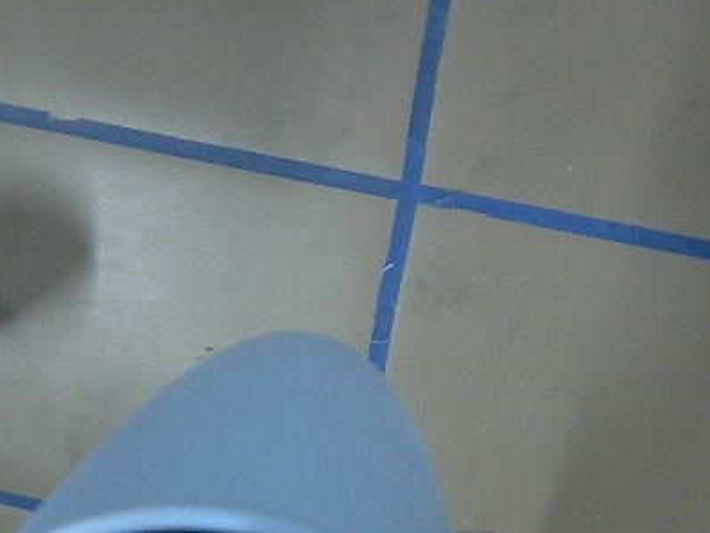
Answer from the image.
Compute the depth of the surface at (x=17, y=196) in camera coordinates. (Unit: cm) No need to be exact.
Depth: 46 centimeters.
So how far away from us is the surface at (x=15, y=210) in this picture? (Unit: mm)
459 millimeters.
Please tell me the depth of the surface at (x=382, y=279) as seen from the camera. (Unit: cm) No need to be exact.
The depth is 44 centimeters.
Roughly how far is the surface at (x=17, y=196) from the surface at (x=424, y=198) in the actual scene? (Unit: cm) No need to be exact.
Straight line: 22 centimeters.
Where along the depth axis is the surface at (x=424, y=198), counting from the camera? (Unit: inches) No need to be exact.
16 inches.
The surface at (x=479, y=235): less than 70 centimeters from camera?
yes
